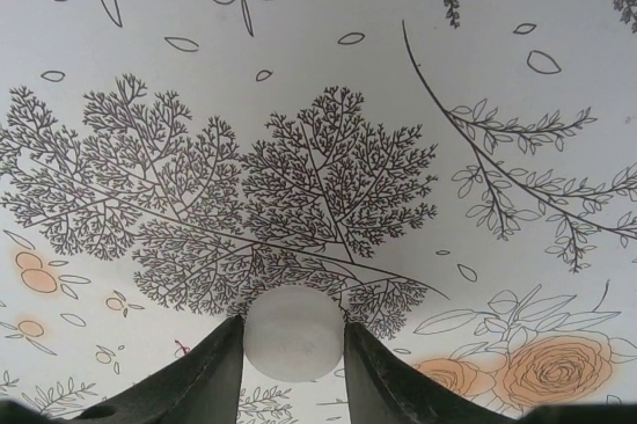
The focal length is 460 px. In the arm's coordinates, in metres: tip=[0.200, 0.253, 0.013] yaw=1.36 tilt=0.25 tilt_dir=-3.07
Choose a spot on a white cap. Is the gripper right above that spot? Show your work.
White cap: pixel (294, 331)
Spot straight below the gripper: (292, 328)
Gap right in the picture ≈ 0.001 m
Gap up in the picture ≈ 0.007 m
Picture right, in the arm's axes = (cos(yaw), sin(yaw)) = (cos(1.36), sin(1.36)) = (0.209, 0.978)
Picture up, in the arm's axes = (-sin(yaw), cos(yaw)) = (-0.978, 0.209)
Move = gap right × picture right + gap up × picture up = 0.001 × (0.209, 0.978) + 0.007 × (-0.978, 0.209) = (-0.007, 0.002) m
New position = tip + move = (0.200, 0.253) + (-0.007, 0.002) = (0.193, 0.255) m
Distance to move = √((-0.007)² + 0.002²) = 0.007 m
Lined up (within 0.02 m)? 0.007 < 0.02, so yes
